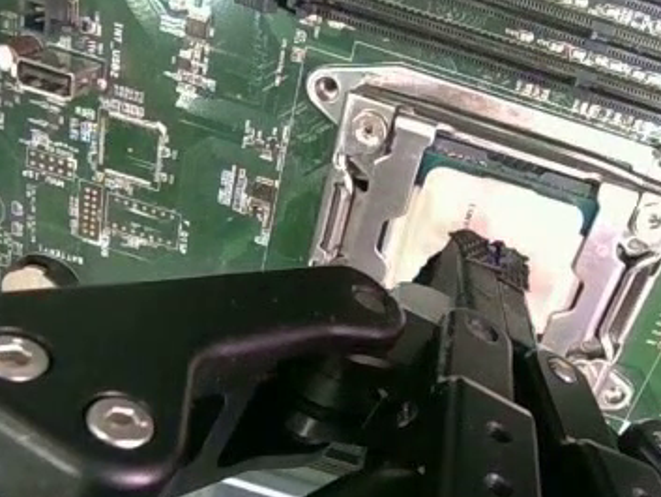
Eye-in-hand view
What's the depth to point x=497, y=332? Round it. Answer in a sentence.

It's 12 cm away.

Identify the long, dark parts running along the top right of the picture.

They look like memory slots on the circuit board.

Can you estimate how far the point at x=367, y=186 is from point x=497, y=332? Round it. Answer in a sentence.

My estimate is 7 cm.

Can you tell how far point x=448, y=135 is from the camera? Round it. Tell me briefly.

Somewhere near 17 cm.

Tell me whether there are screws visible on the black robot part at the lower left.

Yes, there are silver screws on the black part at the lower left.

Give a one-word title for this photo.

Motherboard

